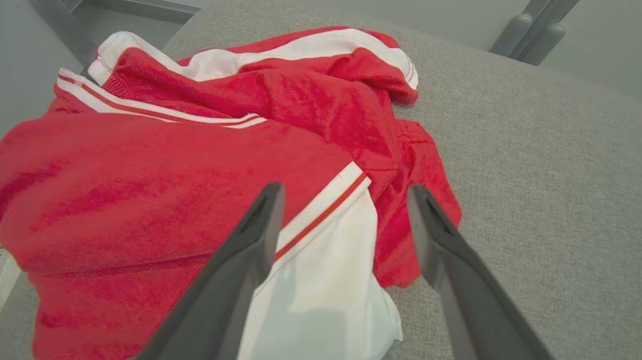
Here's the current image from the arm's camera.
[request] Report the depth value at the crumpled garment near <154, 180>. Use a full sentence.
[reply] From where the picture was taken, the crumpled garment near <154, 180> is about 15.9cm away.
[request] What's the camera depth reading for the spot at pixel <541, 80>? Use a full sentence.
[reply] The spot at pixel <541, 80> lies at roughly 31.5cm from the camera.
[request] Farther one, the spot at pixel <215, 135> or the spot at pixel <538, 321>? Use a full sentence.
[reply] Of the spot at pixel <215, 135> and the spot at pixel <538, 321>, the more distant from the viewpoint is the spot at pixel <538, 321>.
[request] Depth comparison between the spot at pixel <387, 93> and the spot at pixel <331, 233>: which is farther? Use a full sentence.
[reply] When the spot at pixel <387, 93> and the spot at pixel <331, 233> are compared by camera distance, the farther is the spot at pixel <387, 93>.
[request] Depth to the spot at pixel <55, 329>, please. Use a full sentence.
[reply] The distance between the camera and the spot at pixel <55, 329> comes out to 16.4cm.
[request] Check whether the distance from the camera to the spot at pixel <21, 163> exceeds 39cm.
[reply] no
